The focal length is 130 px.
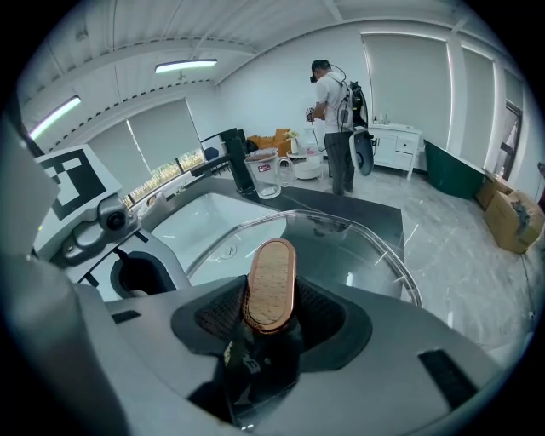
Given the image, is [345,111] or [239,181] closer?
[239,181]

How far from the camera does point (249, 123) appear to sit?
10.439 ft

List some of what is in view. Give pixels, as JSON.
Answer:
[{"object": "single glass pot lid", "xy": [358, 248]}]

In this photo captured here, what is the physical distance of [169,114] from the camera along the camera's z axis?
2.531 meters

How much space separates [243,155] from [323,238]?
29.7 cm

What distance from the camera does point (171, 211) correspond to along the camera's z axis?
17.57 inches

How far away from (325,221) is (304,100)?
9.981ft

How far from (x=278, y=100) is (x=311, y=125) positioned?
113.6 cm

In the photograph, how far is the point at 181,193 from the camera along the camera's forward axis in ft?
1.878

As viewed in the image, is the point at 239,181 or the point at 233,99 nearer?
the point at 239,181

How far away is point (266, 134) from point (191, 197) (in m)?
3.383

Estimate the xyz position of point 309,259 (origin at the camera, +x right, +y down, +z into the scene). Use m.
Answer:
(0.054, 0.063, 0.179)

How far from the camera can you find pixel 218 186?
1.681 feet

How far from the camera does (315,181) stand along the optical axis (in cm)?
193.1

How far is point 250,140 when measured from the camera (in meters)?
3.355

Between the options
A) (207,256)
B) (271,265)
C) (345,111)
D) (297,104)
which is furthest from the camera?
(297,104)

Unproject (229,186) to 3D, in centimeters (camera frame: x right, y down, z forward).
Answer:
(-16.3, -11.1, 47.1)

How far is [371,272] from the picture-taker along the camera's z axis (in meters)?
0.136
